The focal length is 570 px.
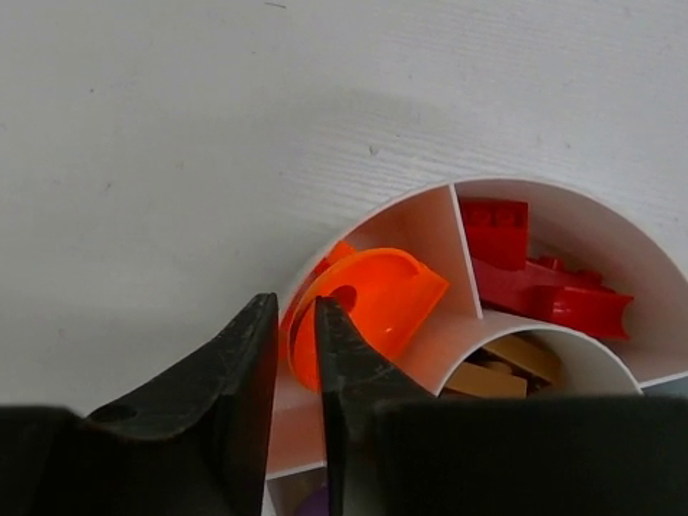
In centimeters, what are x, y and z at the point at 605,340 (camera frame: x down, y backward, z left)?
(2.9, -20.3, -9.1)

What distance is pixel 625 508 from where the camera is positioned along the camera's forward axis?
3.1 centimetres

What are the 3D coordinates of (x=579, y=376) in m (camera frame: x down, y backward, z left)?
(0.035, -0.171, -0.070)

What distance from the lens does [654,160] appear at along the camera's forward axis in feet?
0.929

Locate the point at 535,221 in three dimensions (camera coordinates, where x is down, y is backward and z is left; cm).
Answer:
(-1.3, -19.8, -6.6)

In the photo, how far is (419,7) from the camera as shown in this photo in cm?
26.8

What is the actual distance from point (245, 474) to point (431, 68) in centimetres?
22.3

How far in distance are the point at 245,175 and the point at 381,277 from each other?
0.115 meters

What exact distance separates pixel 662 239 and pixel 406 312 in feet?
0.594

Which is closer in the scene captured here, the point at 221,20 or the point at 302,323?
the point at 302,323

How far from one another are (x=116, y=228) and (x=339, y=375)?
0.614 ft

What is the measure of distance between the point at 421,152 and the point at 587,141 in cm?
8.3

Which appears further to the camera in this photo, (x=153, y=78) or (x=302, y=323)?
(x=153, y=78)

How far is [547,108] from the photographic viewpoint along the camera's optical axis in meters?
0.276

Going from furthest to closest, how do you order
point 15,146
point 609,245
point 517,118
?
1. point 517,118
2. point 15,146
3. point 609,245

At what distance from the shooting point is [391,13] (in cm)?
26.6

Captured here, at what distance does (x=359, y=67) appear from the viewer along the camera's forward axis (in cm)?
26.3

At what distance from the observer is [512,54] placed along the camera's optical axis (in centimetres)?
27.4

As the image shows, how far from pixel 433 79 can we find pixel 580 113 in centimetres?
7.5

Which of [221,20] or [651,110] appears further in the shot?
[651,110]

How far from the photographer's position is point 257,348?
10.9 centimetres

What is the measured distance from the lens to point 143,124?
0.813ft

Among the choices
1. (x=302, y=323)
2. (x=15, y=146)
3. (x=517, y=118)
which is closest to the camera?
(x=302, y=323)
